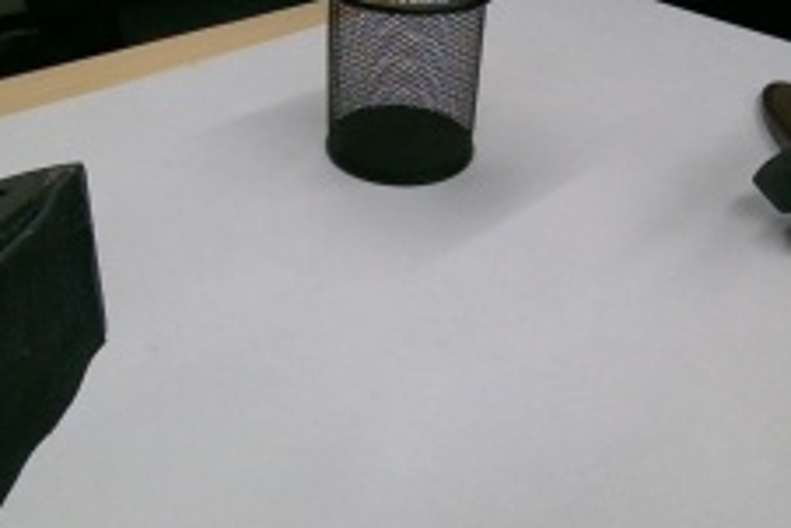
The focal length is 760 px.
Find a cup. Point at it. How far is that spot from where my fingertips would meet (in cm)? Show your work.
Where the fingertips would meet: at (480, 242), depth ≈ 11.4 cm
Cup: at (393, 103), depth ≈ 37.5 cm
Ahead = object depth - fingertip depth = 37.5 - 11.4 = 26.1 cm
Right of the fingertips ≈ -2.1 cm
Down from the fingertips ≈ -5.2 cm
Straight-line distance = sqrt(ahead^2 + right^2 + down^2) = sqrt(26.1^2 + (-2.1)^2 + (-5.2)^2) = 26.7 cm
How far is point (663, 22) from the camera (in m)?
0.641
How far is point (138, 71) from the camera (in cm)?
53.9
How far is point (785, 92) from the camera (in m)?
0.504
